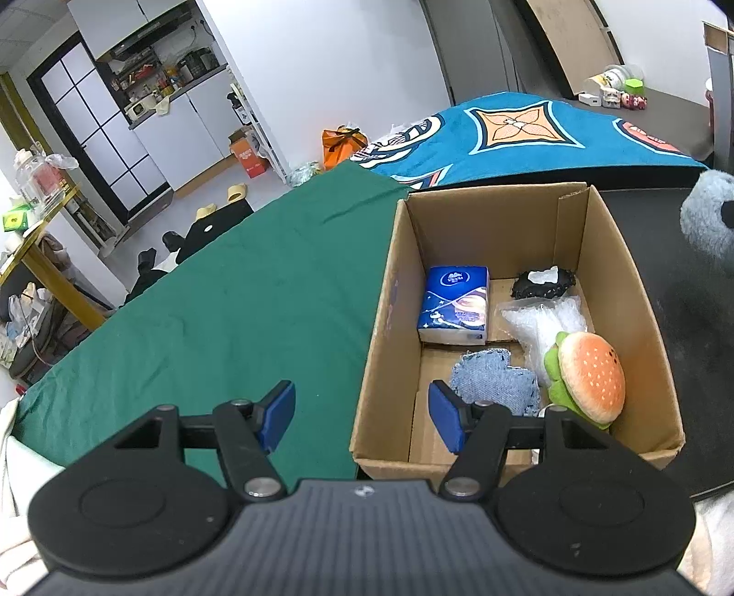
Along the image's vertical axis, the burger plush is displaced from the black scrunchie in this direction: down.
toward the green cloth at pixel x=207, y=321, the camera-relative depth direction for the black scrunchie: farther
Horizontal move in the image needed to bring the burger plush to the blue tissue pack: left.
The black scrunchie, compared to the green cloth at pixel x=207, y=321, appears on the right side in the image.
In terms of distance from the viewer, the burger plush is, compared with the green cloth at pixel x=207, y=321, closer.
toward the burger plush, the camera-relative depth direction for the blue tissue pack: closer
